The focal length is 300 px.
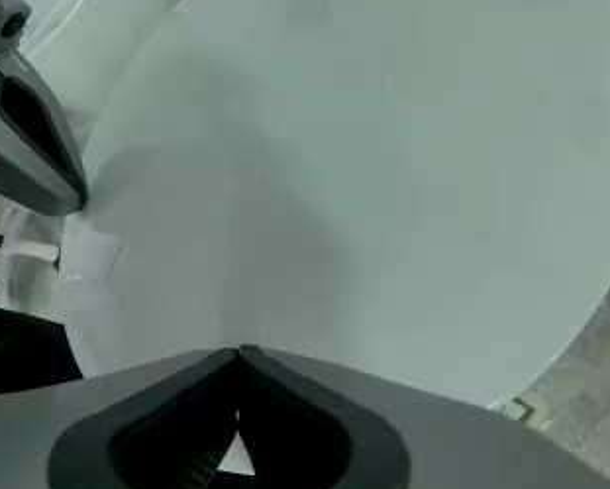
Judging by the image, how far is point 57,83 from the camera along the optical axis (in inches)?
23.29

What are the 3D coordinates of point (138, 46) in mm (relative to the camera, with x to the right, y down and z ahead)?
(-488, -601, 681)

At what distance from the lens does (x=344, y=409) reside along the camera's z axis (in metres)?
0.07

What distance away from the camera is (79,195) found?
0.15 metres

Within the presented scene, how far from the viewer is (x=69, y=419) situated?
0.05 meters

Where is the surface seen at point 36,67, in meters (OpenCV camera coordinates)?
(-0.727, -0.481, 0.516)

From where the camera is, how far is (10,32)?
85 mm

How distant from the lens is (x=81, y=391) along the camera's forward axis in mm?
60

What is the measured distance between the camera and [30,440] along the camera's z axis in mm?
40

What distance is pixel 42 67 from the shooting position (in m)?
0.53

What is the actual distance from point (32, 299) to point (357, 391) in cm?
111.0

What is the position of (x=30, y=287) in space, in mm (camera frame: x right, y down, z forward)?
(-895, 176, 729)

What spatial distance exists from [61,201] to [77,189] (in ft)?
0.05

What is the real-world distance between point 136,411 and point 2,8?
0.20m

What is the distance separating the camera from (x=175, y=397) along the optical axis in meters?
0.07

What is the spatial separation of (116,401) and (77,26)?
93.9 cm
